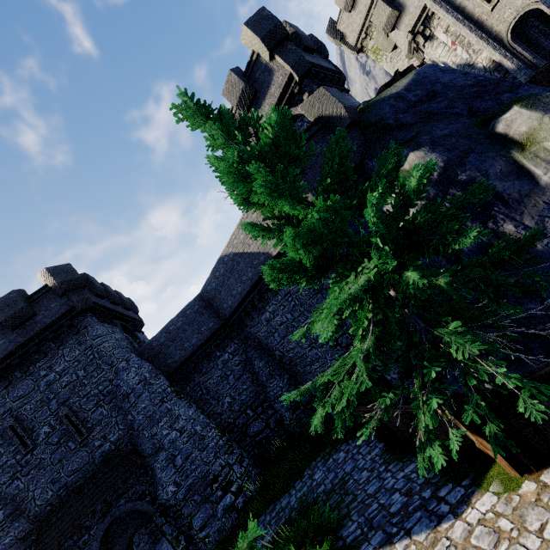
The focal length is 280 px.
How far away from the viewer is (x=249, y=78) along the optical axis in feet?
48.3

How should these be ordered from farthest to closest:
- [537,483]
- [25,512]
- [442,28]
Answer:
[442,28]
[25,512]
[537,483]

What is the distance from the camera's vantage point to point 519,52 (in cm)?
1702

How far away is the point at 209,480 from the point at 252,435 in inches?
160

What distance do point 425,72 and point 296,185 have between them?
10724mm

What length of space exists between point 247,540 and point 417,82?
15642 millimetres

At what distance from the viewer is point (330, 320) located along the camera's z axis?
4.83 metres

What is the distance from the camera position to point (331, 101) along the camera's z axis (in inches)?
426

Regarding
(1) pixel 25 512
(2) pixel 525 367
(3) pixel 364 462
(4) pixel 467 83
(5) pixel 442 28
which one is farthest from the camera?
(5) pixel 442 28

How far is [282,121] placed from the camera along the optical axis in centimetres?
602

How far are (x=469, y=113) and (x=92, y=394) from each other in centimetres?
2169

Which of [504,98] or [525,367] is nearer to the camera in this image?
[525,367]

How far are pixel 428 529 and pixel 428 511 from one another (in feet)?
1.35

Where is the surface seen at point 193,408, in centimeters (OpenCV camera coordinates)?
(-470, 773, 1591)

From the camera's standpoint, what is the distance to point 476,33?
17.5 meters

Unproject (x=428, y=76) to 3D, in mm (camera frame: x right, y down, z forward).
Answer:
(6323, -8201, 11336)

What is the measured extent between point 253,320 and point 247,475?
8254 mm

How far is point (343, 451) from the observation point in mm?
11148

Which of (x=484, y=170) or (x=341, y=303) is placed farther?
(x=484, y=170)

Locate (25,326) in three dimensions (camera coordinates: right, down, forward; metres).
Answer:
(-13.97, 2.86, 15.39)

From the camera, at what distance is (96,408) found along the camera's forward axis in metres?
15.1

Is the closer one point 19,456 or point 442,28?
point 19,456

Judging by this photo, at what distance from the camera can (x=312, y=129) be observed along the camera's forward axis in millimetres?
11227
